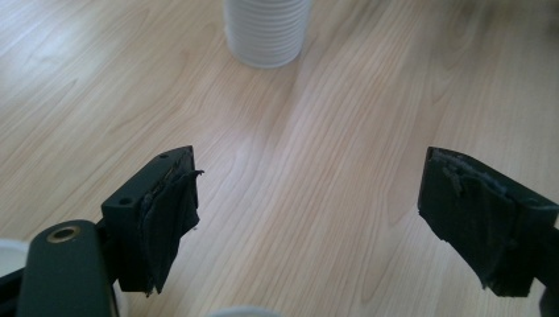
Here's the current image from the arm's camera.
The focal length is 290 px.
Query: Need to know how much deeper pixel <212, 21> is than pixel <131, 115>. Use inches. Round it.
Result: 2 inches
Query: Depth reading at pixel <415, 241>? Use inches. Round it.
Result: 8 inches
Query: depth of pixel <182, 16>
Use inches. Round it.
Result: 11 inches
Query: From where the camera sits, does pixel <448, 81> lie nearer than pixel <297, 275>?
Result: no
Query: Depth to pixel <234, 19>, please. Use inches. Round it.
Result: 9 inches
Query: Distance from pixel <297, 275> to pixel <212, 21>? Use inches. Round it.
Result: 10 inches
Query: Using depth, how far is pixel <448, 81> from pixel <182, 16>? Use inches. Round it.
Result: 10 inches
